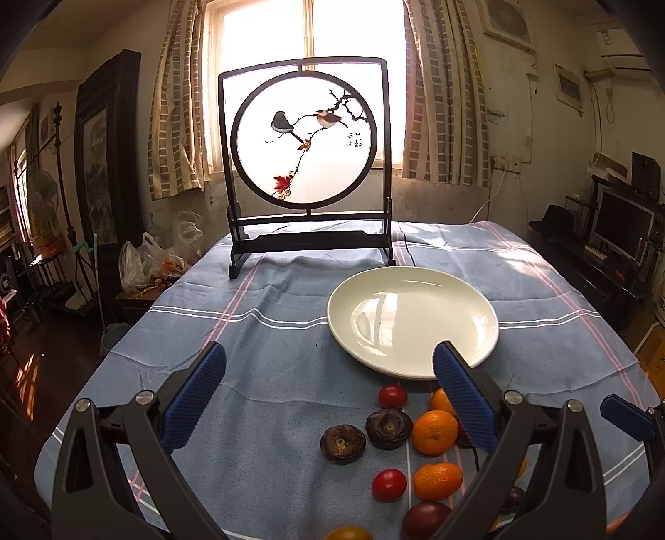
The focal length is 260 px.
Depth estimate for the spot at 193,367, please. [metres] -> About 0.084 metres from the camera.
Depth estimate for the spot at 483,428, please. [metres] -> About 0.061 metres from the camera.
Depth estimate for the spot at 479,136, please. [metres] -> About 0.846 metres from the camera.
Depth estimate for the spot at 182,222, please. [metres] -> About 1.098 metres from the camera.
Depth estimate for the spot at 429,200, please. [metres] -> About 1.171 metres from the camera.
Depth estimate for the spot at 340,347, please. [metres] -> About 0.332 metres from the camera.
